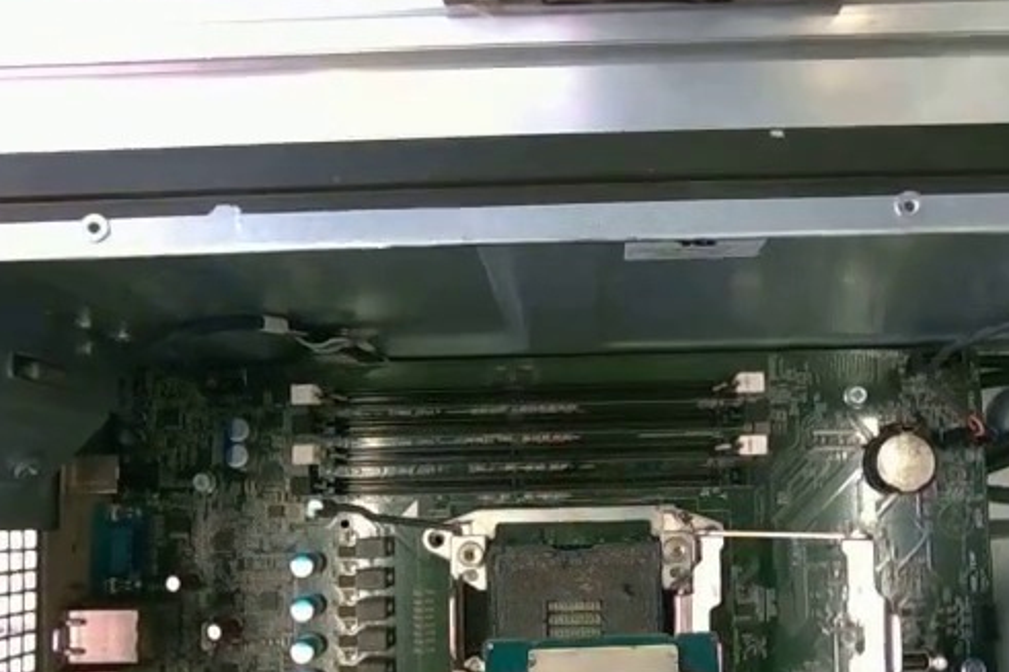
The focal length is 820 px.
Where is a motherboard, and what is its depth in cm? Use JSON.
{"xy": [323, 537], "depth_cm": 28.0}
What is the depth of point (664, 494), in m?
0.278
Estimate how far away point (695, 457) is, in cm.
27.8
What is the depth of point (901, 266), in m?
0.188
